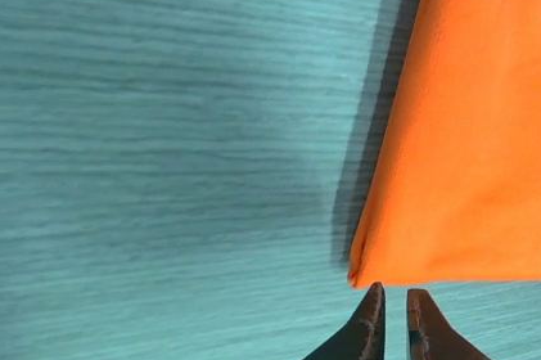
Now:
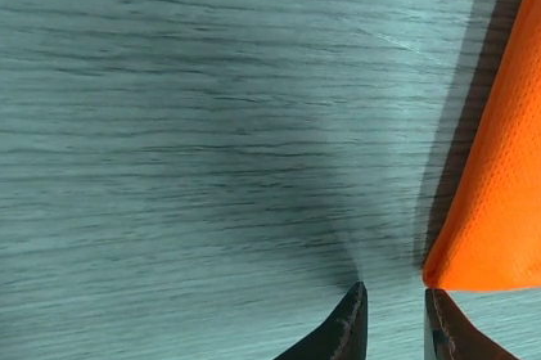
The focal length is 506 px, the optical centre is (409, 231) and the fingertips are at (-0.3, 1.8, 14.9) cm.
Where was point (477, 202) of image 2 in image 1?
[385, 203]
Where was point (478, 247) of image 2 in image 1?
[389, 243]
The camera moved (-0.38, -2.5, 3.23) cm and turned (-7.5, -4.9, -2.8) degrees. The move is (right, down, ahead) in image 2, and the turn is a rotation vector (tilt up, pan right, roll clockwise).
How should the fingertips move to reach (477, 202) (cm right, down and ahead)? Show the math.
In image 1: (385, 203)
Lens distortion: small
Corrected for the turn = (385, 203) rotated by (7.5, 4.9, 2.8) degrees = (431, 136)
Shift in y = 136 − 202 = -66 px
Pixels from centre = 136 − 231 = -95 px
Depth = (focal length × move down − pixels from centre × move ahead) ÷ shift = (506 × (-2.5) − (-95) × 3.23) ÷ (-66) = (-1265 − (-306.85)) ÷ (-66) = -958.15 ÷ (-66) = 14.5 cm
Right of the camera = (x − centre x) × depth ÷ focal length = (477 − 409) × 14.5 ÷ 506 = 1.9 cm
Down from the camera = (y − centre y) × depth ÷ focal length = (202 − 231) × 14.5 ÷ 506 = -0.8 cm
Offset = (right, down, depth) − fingertips = (1.9, -0.8, 14.5) − (-0.3, 1.8, 14.9) = (2.2, -2.6, -0.4) cm
Between the fingers? no
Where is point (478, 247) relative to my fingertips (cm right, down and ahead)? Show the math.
In image 1: (389, 243)
Lens distortion: small
Corrected for the turn = (389, 243) rotated by (7.5, 4.9, 2.8) degrees = (433, 177)
Shift in y = 177 − 247 = -70 px
Pixels from centre = 177 − 231 = -54 px
Depth = (focal length × move down − pixels from centre × move ahead) ÷ shift = (506 × (-2.5) − (-54) × 3.23) ÷ (-70) = (-1265 − (-174.42)) ÷ (-70) = -1090.58 ÷ (-70) = 15.6 cm
Right of the camera = (x − centre x) × depth ÷ focal length = (478 − 409) × 15.6 ÷ 506 = 2.1 cm
Down from the camera = (y − centre y) × depth ÷ focal length = (247 − 231) × 15.6 ÷ 506 = 0.5 cm
Offset = (right, down, depth) − fingertips = (2.1, 0.5, 15.6) − (-0.3, 1.8, 14.9) = (2.4, -1.3, 0.7) cm
Between the fingers? maybe
